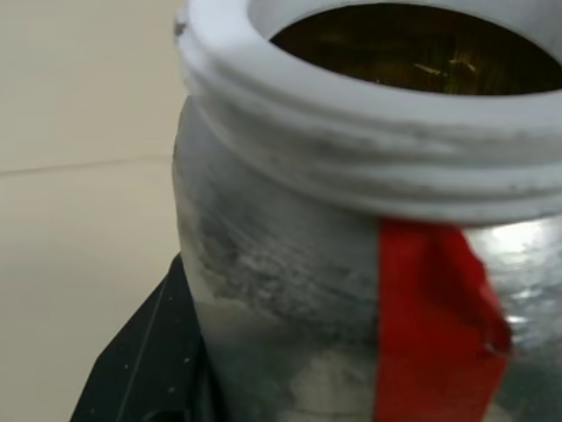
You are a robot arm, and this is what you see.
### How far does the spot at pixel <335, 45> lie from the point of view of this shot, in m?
Approximately 0.064 m.

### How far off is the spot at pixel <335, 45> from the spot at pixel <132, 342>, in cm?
approx 4.3 cm

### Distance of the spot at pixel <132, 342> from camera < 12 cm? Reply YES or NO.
YES

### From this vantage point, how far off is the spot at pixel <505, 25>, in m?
Close to 0.060 m.

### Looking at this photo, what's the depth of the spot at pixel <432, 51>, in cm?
It's 6.5 cm away.

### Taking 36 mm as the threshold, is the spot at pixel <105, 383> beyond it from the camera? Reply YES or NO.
YES

